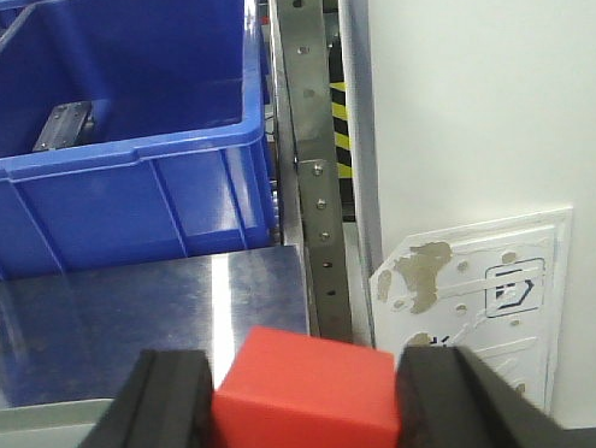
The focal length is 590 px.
Operator: Find the depth of the shelf near (x=301, y=139). Tell me briefly.
Robot: It's about 739 mm away.
Operator: Find the depth of the red block near (x=304, y=429). Tell me briefly.
Robot: It's about 93 mm away.
Operator: Find the depth of the spot at pixel (x=548, y=363). Tell me briefly.
Robot: It's about 1055 mm away.
Operator: Find the depth of the spot at pixel (x=409, y=376). Tell me briefly.
Robot: It's about 97 mm away.
Operator: Find the depth of the spot at pixel (x=355, y=22). Tell me briefly.
Robot: It's about 840 mm away.
